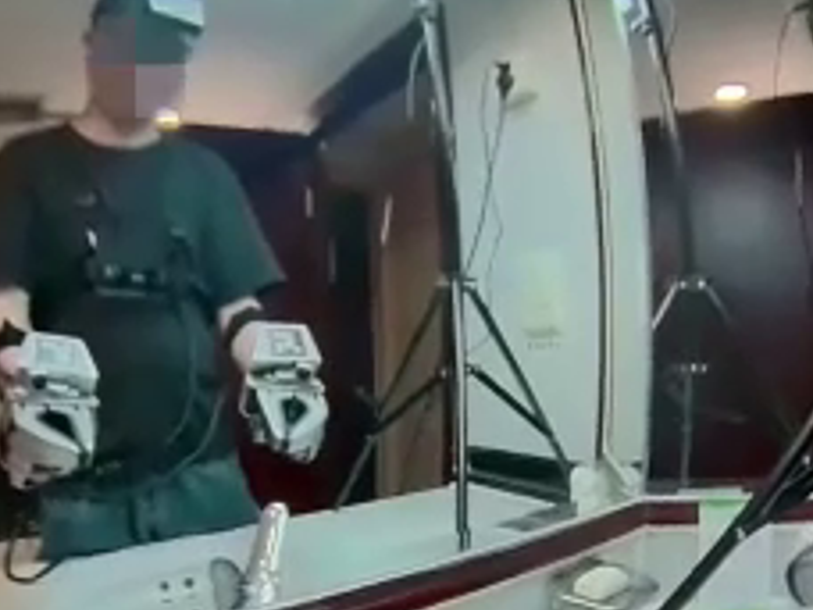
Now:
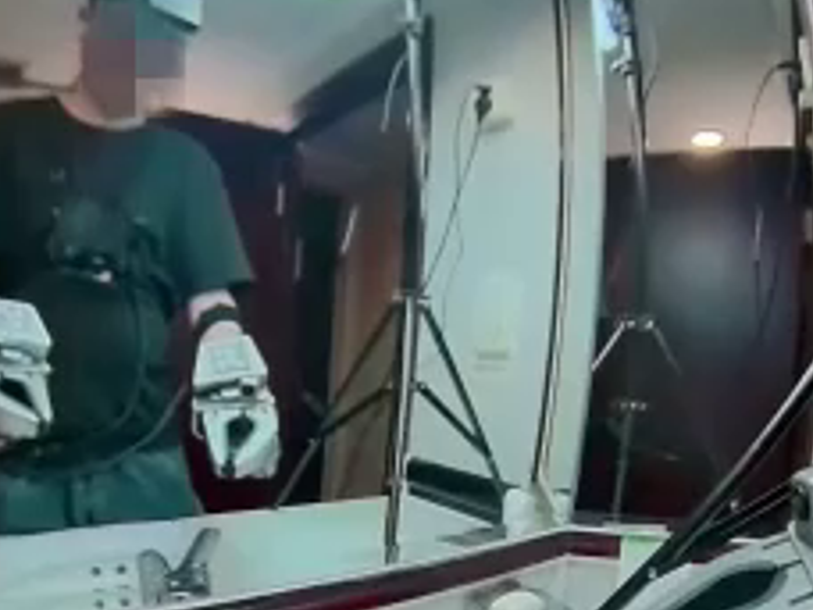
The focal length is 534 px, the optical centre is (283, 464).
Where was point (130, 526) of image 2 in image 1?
[195, 537]
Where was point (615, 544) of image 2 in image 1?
[693, 510]
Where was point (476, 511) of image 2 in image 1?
[541, 494]
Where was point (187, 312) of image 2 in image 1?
[220, 320]
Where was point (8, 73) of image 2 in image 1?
[28, 107]
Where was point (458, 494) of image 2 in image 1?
[521, 478]
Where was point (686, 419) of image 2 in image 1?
[749, 377]
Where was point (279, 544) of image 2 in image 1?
[346, 542]
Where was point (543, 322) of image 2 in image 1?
[592, 294]
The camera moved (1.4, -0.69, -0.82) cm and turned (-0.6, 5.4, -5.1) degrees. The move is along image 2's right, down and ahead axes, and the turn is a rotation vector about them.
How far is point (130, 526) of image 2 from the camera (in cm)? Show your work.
In image 1: (195, 537)
Lens distortion: small
Without the rotation = (195, 537) rotated by (0.6, -5.4, 5.1) degrees = (136, 522)
Parallax in x = 136 − 130 = 6 px, too small to triangulate
Depth by eye ≈ 96.2 cm
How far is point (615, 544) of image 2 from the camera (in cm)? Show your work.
In image 1: (693, 510)
Lens distortion: too large to triangulate
Depth by eye ≈ 58.6 cm
